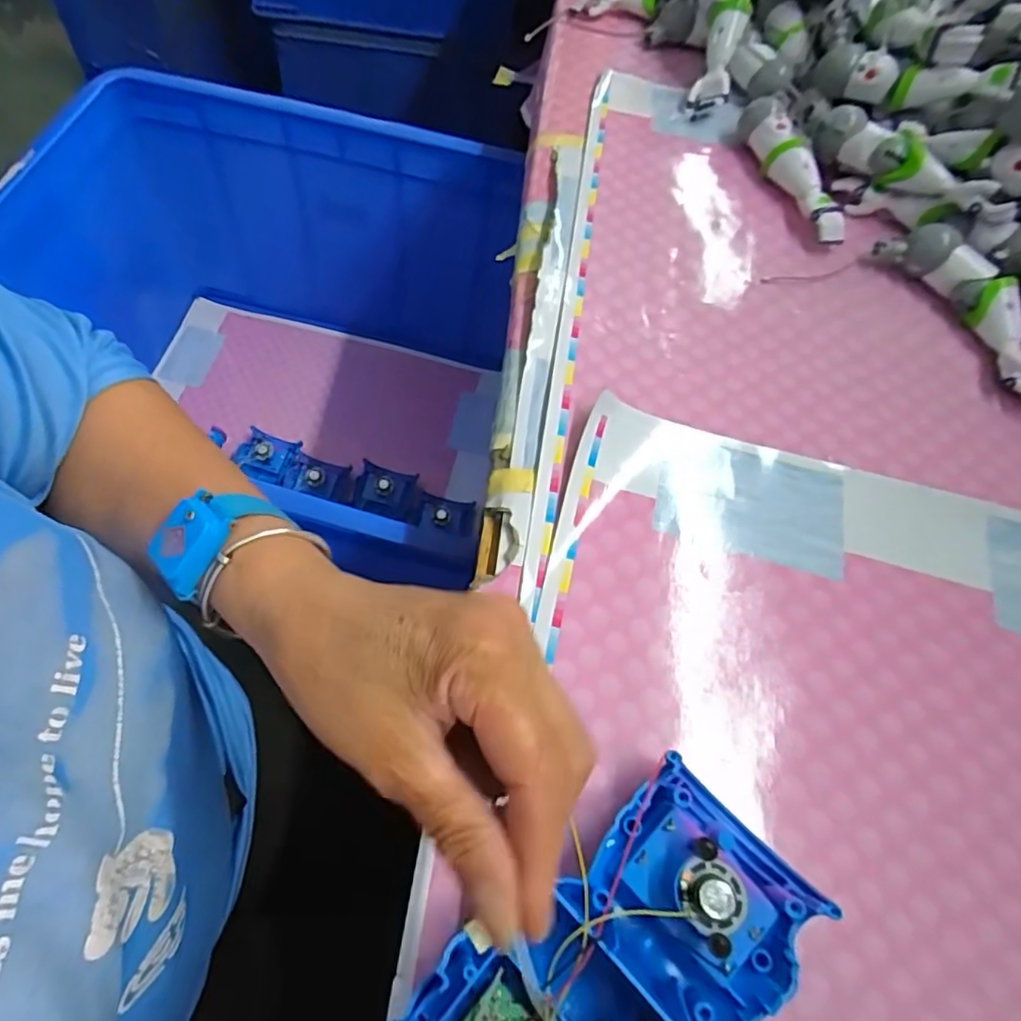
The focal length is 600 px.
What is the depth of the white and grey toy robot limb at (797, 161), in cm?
47.4
